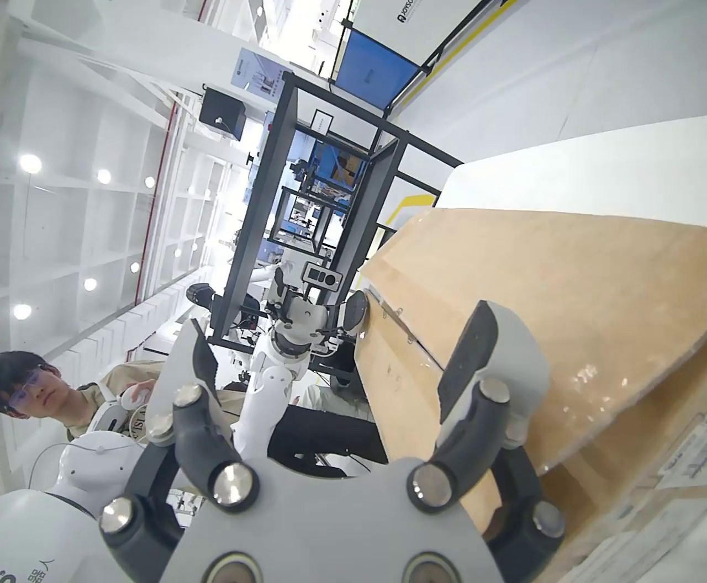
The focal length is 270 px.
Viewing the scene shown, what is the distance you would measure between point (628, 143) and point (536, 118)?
1.274 metres

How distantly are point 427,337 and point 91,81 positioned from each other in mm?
4471

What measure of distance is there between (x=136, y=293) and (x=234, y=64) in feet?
12.522

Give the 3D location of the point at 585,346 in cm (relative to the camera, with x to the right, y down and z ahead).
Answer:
(10.7, 2.7, 11.4)

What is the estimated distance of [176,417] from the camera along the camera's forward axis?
0.072 metres

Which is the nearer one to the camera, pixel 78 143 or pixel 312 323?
pixel 312 323

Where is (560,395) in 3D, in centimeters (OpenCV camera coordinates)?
(9.5, 4.8, 11.3)

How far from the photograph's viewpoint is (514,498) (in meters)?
0.066

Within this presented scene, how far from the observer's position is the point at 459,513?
0.171 feet

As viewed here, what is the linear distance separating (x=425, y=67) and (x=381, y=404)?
11.992 ft

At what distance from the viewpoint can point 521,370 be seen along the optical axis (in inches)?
3.04

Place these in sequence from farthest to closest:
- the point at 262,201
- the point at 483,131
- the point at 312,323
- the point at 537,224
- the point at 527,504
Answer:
the point at 483,131 > the point at 262,201 > the point at 312,323 > the point at 537,224 > the point at 527,504

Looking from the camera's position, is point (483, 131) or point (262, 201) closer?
point (262, 201)

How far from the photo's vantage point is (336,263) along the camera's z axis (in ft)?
3.353

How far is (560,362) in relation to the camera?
12.0cm

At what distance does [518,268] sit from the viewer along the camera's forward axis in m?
0.169

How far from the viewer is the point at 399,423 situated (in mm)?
241

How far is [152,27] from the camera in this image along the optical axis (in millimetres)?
2490

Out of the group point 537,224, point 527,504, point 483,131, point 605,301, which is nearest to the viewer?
point 527,504

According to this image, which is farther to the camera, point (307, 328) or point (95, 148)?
point (95, 148)

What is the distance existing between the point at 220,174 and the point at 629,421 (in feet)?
18.782

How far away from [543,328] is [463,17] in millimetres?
3285

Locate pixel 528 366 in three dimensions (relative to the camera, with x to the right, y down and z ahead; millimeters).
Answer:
(54, 24, 77)
